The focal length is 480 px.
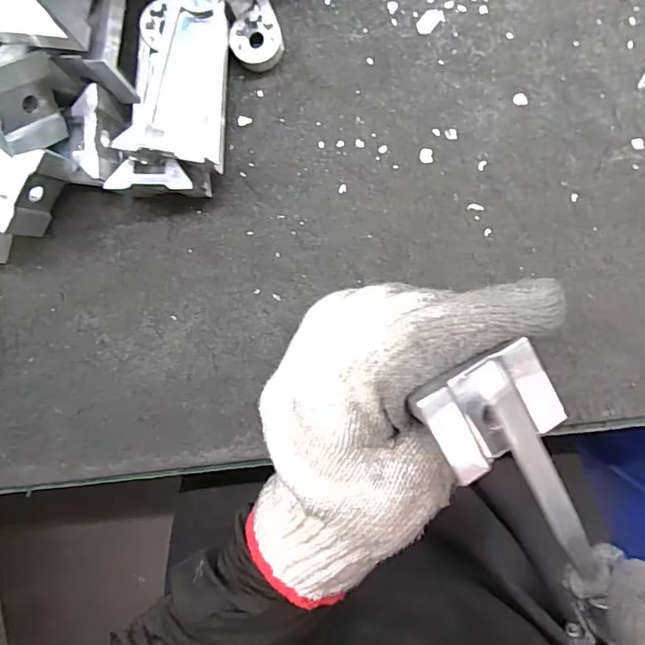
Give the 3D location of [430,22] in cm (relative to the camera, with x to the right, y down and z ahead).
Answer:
(5.2, -14.6, 23.7)

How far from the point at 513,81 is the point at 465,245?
0.080 meters

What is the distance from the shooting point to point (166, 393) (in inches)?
10.43

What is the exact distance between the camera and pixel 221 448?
0.871 feet

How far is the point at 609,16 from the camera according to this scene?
234 millimetres

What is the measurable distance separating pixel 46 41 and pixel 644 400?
33.0 cm

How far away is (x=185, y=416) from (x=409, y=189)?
0.171 meters

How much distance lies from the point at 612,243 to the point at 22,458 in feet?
1.111

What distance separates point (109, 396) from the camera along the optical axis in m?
0.267

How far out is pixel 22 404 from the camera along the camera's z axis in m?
0.270

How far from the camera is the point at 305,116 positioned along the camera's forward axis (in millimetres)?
245

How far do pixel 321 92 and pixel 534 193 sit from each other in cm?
11.6

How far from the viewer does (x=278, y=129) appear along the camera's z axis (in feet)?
0.810

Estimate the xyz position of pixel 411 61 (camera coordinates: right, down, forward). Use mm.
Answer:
(43, -128, 240)

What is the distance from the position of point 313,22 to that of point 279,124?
51 mm

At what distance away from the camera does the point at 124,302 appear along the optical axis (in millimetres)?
261

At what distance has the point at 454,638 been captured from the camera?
296 millimetres

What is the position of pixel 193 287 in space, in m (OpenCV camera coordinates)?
(-0.071, -0.019, 0.257)
